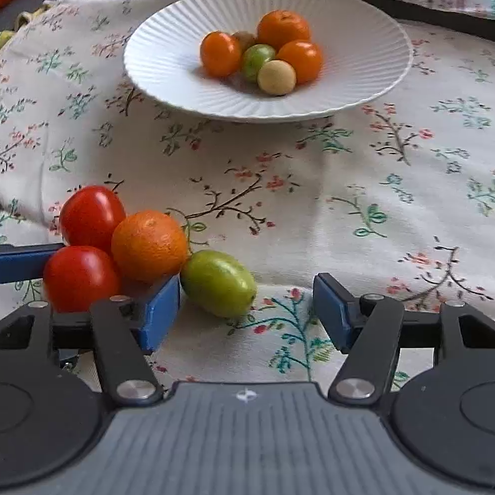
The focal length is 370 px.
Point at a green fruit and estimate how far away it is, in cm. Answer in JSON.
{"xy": [216, 279], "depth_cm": 15.3}
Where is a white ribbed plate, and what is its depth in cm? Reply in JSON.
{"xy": [365, 46], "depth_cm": 26.0}
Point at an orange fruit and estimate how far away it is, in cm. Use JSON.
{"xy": [149, 244], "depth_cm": 16.3}
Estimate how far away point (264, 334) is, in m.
0.154
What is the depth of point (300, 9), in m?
0.307
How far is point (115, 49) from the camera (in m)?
0.341
